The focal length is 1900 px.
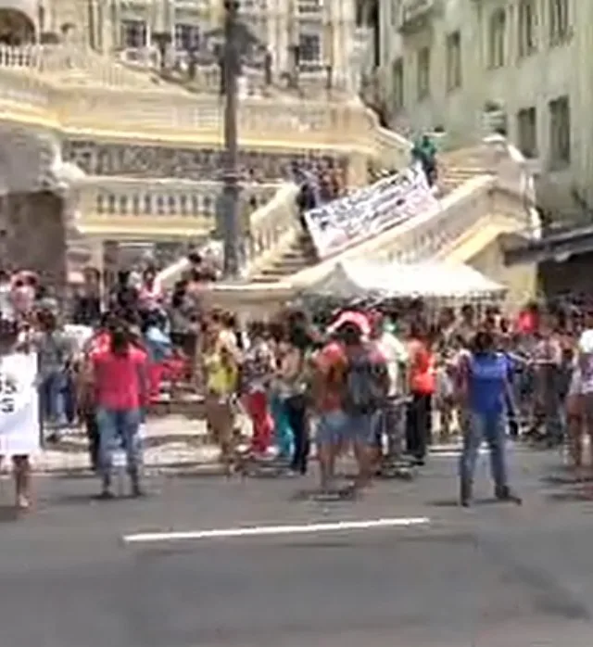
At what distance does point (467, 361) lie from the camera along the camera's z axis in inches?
663

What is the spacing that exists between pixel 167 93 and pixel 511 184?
301 inches

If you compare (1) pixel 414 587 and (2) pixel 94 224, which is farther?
(2) pixel 94 224

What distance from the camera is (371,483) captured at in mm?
18031

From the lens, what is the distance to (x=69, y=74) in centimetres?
3831

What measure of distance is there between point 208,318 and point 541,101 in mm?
24507

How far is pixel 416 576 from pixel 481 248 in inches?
846

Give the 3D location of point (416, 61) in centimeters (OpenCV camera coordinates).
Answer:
(346, -756, 5491)

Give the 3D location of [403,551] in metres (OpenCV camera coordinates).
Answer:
(0.74, 1.58, 13.19)

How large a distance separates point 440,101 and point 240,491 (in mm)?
36159

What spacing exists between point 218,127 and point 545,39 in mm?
11348

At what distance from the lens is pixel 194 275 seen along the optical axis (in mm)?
29359

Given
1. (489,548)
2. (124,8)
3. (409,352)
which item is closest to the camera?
(489,548)

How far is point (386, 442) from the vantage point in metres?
19.0

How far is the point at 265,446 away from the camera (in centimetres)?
2036

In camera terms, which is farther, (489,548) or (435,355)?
(435,355)

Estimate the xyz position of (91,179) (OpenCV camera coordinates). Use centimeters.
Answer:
(-389, -273, 3600)

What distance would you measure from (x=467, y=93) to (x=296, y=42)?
666 centimetres

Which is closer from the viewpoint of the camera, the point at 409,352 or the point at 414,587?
the point at 414,587

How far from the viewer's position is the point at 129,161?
123 feet

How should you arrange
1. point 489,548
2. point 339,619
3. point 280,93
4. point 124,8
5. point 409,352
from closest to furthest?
point 339,619 → point 489,548 → point 409,352 → point 280,93 → point 124,8

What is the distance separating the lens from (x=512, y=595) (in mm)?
11320

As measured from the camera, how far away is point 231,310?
1059 inches
